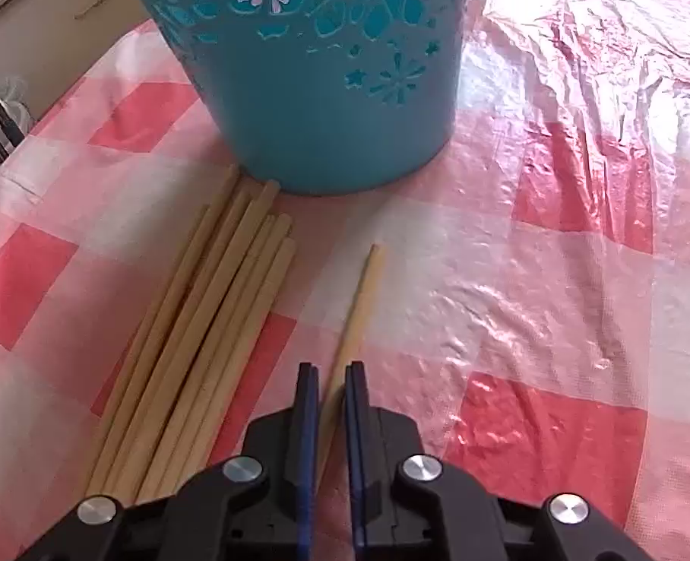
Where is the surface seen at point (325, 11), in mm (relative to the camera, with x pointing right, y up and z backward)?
(-5, 70, -108)

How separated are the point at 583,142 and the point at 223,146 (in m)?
0.156

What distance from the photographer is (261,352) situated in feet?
0.468

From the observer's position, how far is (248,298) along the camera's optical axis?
15.2 cm

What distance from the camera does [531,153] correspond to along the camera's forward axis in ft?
0.553

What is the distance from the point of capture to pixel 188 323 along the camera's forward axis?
0.151 metres

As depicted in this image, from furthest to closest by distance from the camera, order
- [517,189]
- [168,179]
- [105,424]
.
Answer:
[168,179]
[517,189]
[105,424]

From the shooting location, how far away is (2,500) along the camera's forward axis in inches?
4.74

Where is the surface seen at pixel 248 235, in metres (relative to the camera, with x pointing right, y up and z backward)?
(-0.035, 0.016, -0.167)

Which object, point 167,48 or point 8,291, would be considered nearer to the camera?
point 8,291

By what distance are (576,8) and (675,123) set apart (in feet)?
0.365

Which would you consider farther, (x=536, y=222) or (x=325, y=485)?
(x=536, y=222)

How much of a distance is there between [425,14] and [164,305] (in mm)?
128

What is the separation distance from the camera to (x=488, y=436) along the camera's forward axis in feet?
0.384

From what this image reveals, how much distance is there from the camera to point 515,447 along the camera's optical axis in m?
0.114

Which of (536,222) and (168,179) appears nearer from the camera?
(536,222)

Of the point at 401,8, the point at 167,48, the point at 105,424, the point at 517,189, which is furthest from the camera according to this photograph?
the point at 167,48

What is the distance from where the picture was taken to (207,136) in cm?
20.7

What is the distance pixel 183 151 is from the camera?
20.3 centimetres

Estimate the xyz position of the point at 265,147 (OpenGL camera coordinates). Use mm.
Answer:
(-28, 46, -158)

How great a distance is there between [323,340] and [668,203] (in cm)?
13.8

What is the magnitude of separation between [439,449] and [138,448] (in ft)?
0.289

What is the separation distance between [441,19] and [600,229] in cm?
8.8
